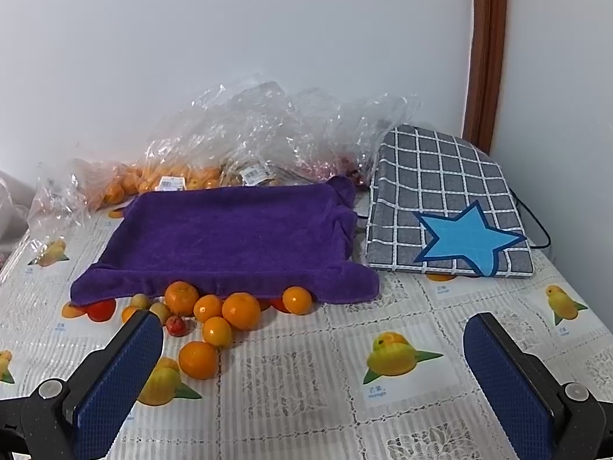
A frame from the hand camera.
Q: Sorting detections by x ascending, would the round tangerine at (x=208, y=307) come before or after an object sitting exactly at the image centre?
A: before
Q: If the aim is to nudge the blue star so it ends up further from the round tangerine at (x=208, y=307), should the gripper contact the blue star on its right or left side from the camera's perspective?
A: left
Q: Where would you grab the blue star, its left or right side, to pull it in toward the middle of the image?
A: left
